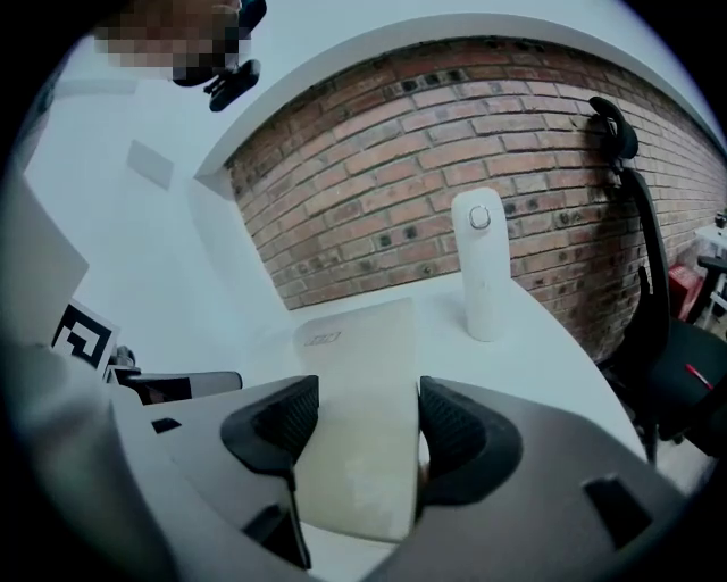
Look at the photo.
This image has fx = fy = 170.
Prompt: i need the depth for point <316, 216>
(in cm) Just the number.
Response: 55.2

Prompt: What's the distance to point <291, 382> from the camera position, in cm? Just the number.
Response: 8.2

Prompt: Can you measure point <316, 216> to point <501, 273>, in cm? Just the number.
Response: 55.6

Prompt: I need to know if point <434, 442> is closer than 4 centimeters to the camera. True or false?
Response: false

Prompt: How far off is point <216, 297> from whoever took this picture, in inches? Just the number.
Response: 20.3

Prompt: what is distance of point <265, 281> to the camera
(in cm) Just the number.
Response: 71.1

